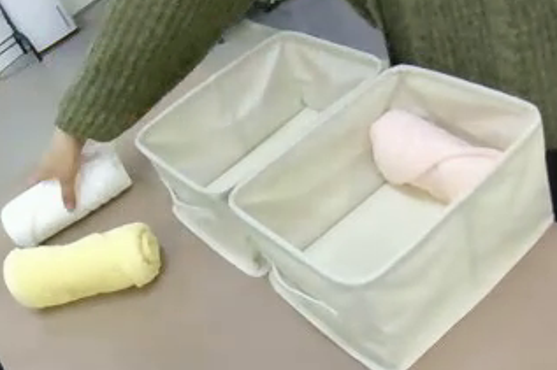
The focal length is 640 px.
Determine the physical width of the yellow roll. (Unit: mm)
70 mm.
Along the viewing direction, how far away is the yellow roll in mm?
811 mm.
